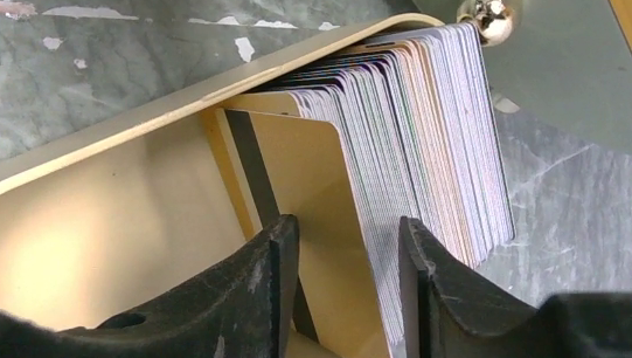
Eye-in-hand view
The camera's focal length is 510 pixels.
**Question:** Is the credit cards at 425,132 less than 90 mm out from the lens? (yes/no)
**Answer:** No.

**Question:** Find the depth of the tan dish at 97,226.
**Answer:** The depth of the tan dish at 97,226 is 159 mm.

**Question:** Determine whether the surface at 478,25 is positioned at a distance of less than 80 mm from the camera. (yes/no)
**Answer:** No.

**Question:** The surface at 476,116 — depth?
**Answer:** The surface at 476,116 is at a depth of 169 mm.

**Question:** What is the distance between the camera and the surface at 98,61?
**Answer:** The surface at 98,61 is at a depth of 158 mm.

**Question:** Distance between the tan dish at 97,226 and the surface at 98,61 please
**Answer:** As the crow flies, the tan dish at 97,226 to the surface at 98,61 is 49 mm.

